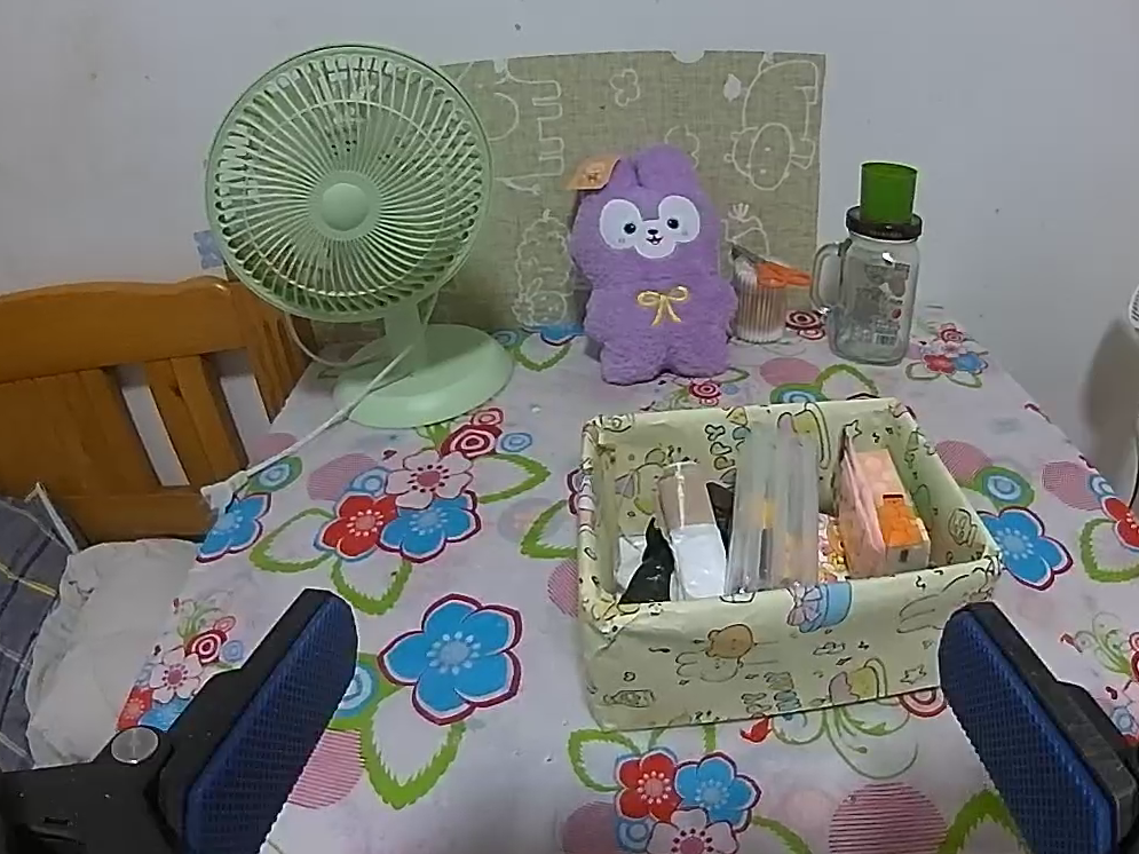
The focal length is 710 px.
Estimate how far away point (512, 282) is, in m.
0.73
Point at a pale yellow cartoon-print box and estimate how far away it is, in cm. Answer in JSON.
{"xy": [784, 651], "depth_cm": 29.4}
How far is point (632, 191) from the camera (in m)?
0.63
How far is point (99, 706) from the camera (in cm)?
40.2
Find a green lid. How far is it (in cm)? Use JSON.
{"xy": [886, 186], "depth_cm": 57.8}
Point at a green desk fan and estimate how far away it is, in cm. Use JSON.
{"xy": [346, 181], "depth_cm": 43.4}
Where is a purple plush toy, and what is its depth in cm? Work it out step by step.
Pixel: (645, 237)
Endpoints: (587, 277), (718, 254)
Span in the image = sqrt((718 - 587)^2 + (277 - 254)^2) = 133 px
True span: about 12.0 cm
Depth = focal length * true span / span in the image = 710 * 12.0 / 133 = 64.1 cm
